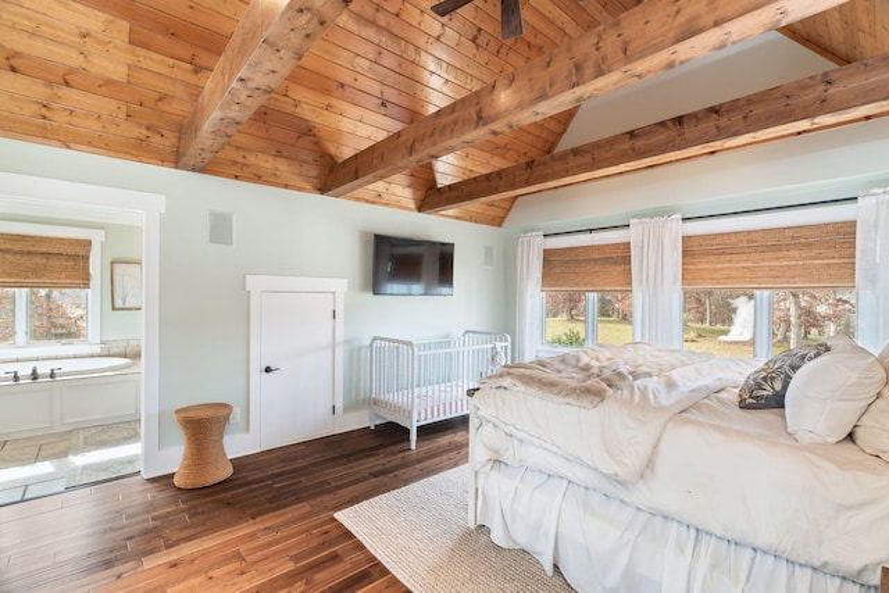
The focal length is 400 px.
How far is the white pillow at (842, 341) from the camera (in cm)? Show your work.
Edges: (824, 340), (859, 347)
Actual span ≈ 17.6 cm
Span in the image = sqrt((859 - 824)^2 + (347 - 340)^2) = 36 px
Depth = focal length * actual span / span in the image = 400 * 17.6 / 36 = 195.6 cm
